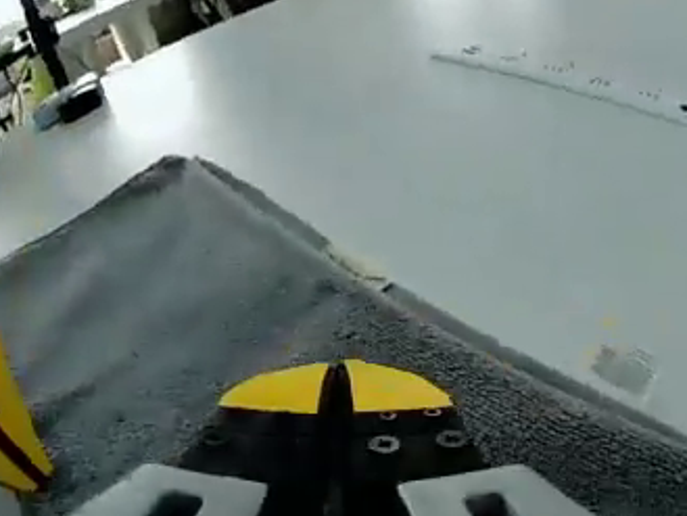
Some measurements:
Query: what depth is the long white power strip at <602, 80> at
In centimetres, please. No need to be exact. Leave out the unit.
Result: 27
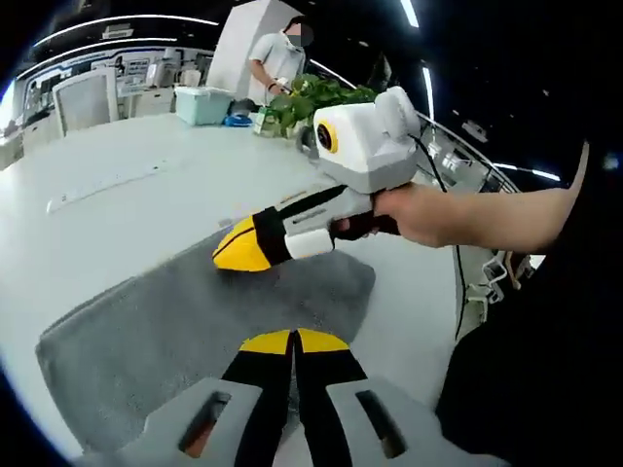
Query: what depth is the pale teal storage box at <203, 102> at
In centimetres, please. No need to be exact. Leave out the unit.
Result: 52
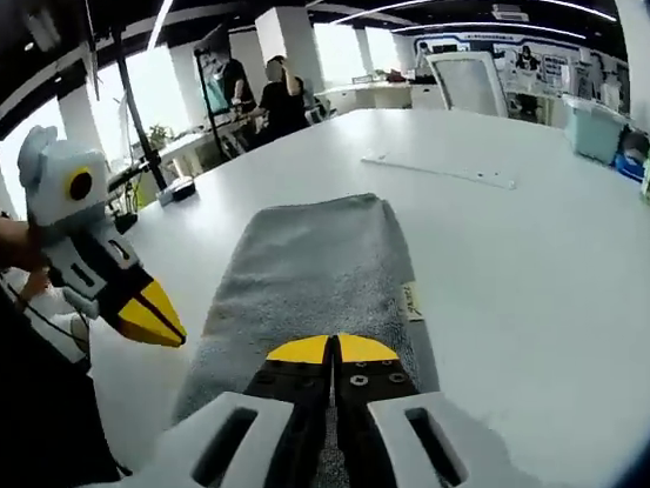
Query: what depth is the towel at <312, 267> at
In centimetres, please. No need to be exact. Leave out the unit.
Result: 25
